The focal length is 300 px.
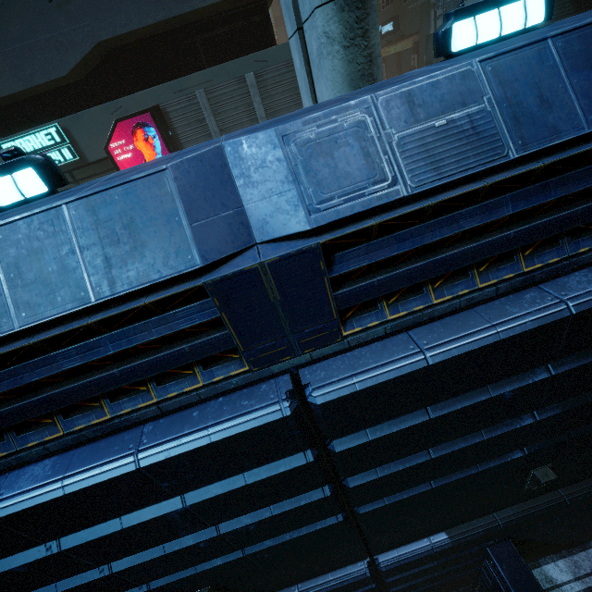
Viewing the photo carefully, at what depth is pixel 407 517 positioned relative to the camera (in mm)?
5473

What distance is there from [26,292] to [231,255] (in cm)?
171

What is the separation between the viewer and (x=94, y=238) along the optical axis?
2.48 m

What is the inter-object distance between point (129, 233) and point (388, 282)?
7.70 feet

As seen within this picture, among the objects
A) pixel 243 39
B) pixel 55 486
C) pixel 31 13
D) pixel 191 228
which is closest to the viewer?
pixel 191 228

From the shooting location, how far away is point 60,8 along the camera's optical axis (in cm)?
901

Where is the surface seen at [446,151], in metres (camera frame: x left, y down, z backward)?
(-1.27, -1.22, -2.50)

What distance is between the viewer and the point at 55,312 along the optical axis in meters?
2.45

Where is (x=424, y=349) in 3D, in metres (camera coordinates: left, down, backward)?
(-1.28, 0.53, -2.95)

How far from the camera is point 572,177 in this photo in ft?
8.75

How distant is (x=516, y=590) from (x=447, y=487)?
414cm

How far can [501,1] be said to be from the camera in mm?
3195

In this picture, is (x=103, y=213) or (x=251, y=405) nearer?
(x=103, y=213)

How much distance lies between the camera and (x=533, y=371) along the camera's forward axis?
136 inches

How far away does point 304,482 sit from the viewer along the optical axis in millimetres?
3627

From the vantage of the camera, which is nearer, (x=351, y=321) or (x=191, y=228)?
(x=191, y=228)

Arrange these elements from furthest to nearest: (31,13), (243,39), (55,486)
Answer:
(243,39) > (31,13) > (55,486)

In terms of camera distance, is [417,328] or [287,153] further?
[417,328]

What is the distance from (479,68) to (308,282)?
92.4 inches

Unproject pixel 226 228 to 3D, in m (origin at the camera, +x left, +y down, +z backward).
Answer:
(0.62, -0.60, -2.62)

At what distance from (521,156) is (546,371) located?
2.48m

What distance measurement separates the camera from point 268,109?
37.3 ft

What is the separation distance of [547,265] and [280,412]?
320cm
